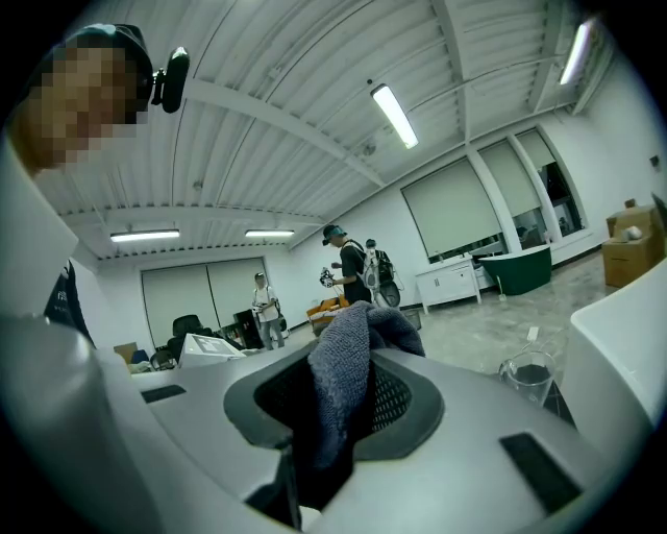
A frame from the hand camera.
front-most of pixel 434,310, pixel 220,200: pixel 220,200
pixel 228,264 to pixel 414,308 depth separation: 0.73 m
distance from camera to pixel 370,229: 3.65 m
pixel 276,317 depth (from camera): 2.85 m
